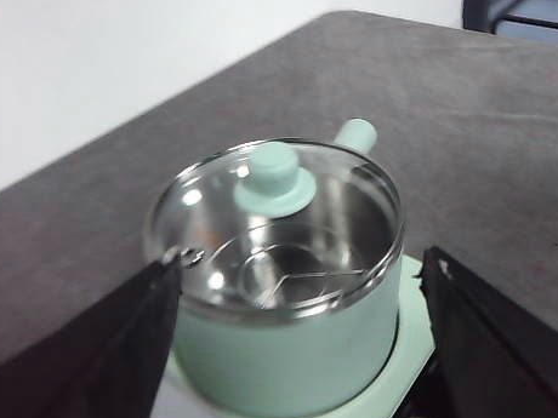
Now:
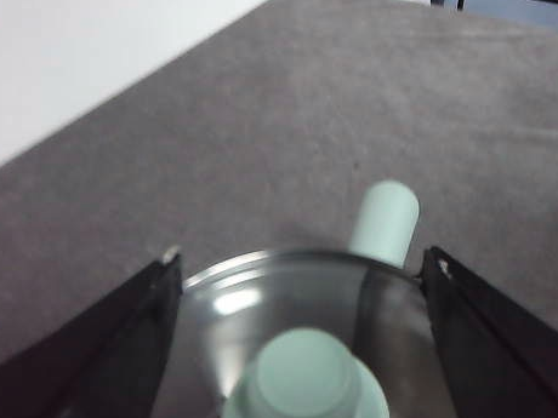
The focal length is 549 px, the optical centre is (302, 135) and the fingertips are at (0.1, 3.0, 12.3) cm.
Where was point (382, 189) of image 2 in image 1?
[355, 121]
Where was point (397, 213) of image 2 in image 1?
[361, 134]
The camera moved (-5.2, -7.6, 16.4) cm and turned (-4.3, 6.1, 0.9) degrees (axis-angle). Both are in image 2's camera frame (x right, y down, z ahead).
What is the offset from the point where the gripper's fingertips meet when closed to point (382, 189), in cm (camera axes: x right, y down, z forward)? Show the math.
Same point in image 1: (355, 121)
Lens distortion: small
Corrected for the turn = (355, 121) rotated by (4.3, -6.1, -0.9) degrees = (296, 79)
Parallax in y = 79 - 189 = -110 px
Pixels from centre = 79 - 135 = -56 px
Depth = (focal length * move down - pixels from centre * move ahead) / parallax = (549 * (-7.6) - (-56) * 16.4) / (-110) = (-4172.4 - (-918.4)) / (-110) = -3254 / (-110) = 29.6 cm
Right of the camera = (x - centre x) * depth / focal length = (382 - 302) * 29.6 / 549 = 4.3 cm
Down from the camera = (y - centre y) * depth / focal length = (189 - 135) * 29.6 / 549 = 2.9 cm
From the fingertips = (right, down, depth) - fingertips = (4.3, 2.9, 29.6) - (0.1, 3.0, 12.3) = (4.2, -0.1, 17.3) cm
Is that point where the fingertips would close? no
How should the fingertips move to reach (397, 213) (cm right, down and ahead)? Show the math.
Same point in image 1: (361, 134)
Lens distortion: small
Corrected for the turn = (361, 134) rotated by (4.3, -6.1, -0.9) degrees = (302, 92)
Parallax in y = 92 - 213 = -121 px
Pixels from centre = 92 - 135 = -43 px
Depth = (focal length * move down - pixels from centre * move ahead) / parallax = (549 * (-7.6) - (-43) * 16.4) / (-121) = (-4172.4 - (-705.2)) / (-121) = -3467.2 / (-121) = 28.7 cm
Right of the camera = (x - centre x) * depth / focal length = (397 - 302) * 28.7 / 549 = 5.0 cm
Down from the camera = (y - centre y) * depth / focal length = (213 - 135) * 28.7 / 549 = 4.1 cm
From the fingertips = (right, down, depth) - fingertips = (5.0, 4.1, 28.7) - (0.1, 3.0, 12.3) = (4.9, 1.1, 16.4) cm
Is that point where the fingertips would close? no
